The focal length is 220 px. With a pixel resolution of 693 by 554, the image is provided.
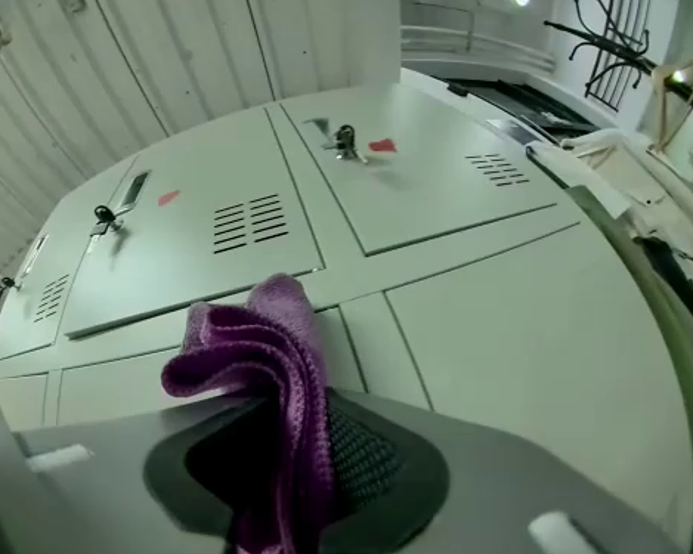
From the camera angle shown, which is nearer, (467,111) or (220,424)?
(220,424)

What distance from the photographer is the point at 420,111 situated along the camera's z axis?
340 mm

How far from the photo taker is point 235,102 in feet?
3.56

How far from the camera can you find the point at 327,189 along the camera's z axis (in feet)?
0.69

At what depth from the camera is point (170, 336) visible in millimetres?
129

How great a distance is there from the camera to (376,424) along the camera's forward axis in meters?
0.07

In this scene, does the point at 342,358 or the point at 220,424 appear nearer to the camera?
the point at 220,424

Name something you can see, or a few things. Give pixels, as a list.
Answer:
- cloth [272, 380]

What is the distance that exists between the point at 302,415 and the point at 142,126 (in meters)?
1.81

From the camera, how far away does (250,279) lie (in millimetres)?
155

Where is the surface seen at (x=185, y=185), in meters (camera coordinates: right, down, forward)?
(-0.198, -0.118, 0.224)

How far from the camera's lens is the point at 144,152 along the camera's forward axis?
1.039 ft

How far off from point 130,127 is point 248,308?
1.79 meters

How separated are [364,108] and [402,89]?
186mm

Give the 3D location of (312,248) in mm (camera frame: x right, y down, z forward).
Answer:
(-26, -22, 172)

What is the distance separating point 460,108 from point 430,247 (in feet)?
6.55

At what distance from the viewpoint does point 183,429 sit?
52mm

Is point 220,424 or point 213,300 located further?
point 213,300
